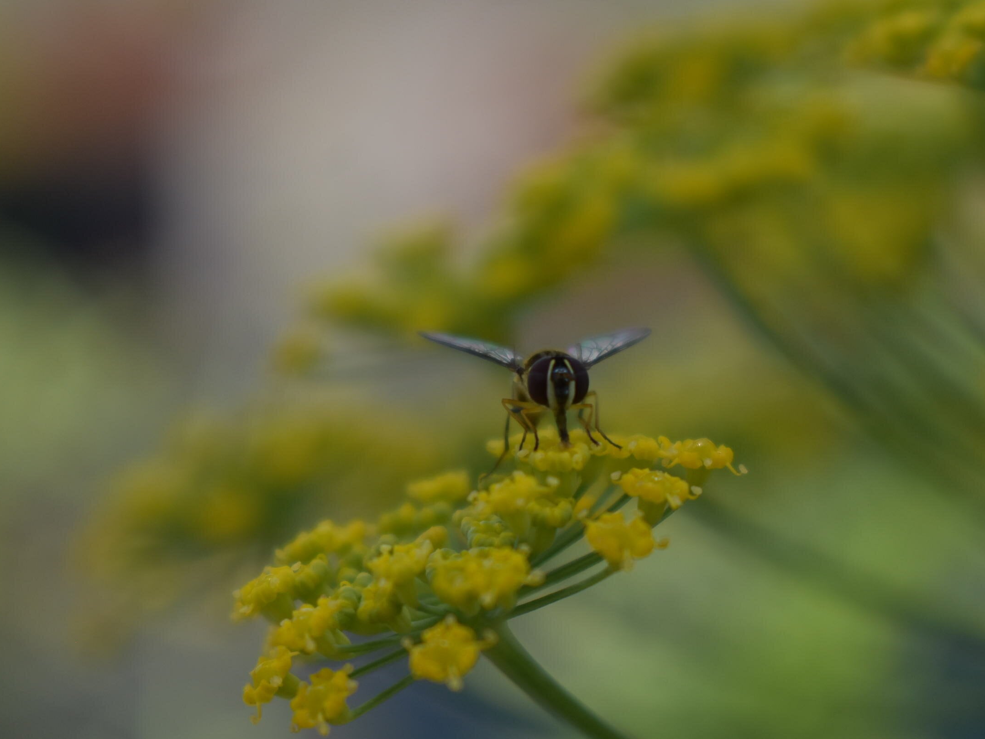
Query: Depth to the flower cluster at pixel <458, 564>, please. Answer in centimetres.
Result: 9.7 centimetres
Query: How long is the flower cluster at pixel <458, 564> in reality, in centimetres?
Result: 3.0 centimetres
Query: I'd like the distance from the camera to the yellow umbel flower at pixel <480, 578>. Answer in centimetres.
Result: 9.5 centimetres
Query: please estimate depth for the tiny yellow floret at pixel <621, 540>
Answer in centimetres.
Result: 9.7 centimetres
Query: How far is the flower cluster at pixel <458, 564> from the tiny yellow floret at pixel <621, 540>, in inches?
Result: 0.4 inches
